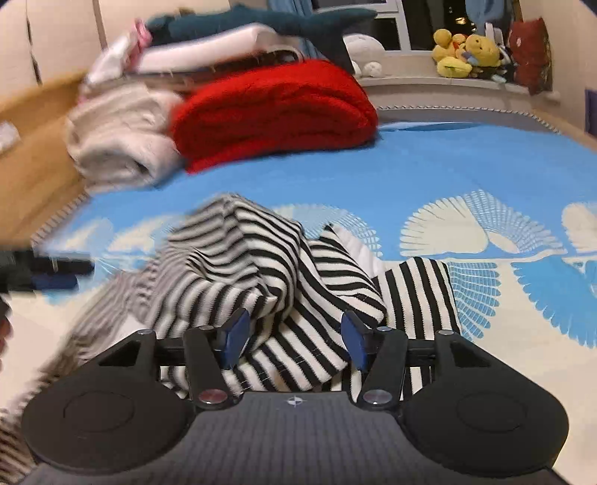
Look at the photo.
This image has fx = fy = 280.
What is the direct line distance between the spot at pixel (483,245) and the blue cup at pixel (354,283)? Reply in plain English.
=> I don't see the blue cup anywhere in the frame.
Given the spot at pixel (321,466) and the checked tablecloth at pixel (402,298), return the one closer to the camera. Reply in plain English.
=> I can't tell, because I don't see any checked tablecloth.
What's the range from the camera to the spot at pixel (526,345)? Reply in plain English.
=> From the lens, the spot at pixel (526,345) is about 17.5 centimeters away.
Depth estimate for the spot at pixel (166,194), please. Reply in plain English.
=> Relative to the camera, the spot at pixel (166,194) sits at a depth of 69.5 centimeters.
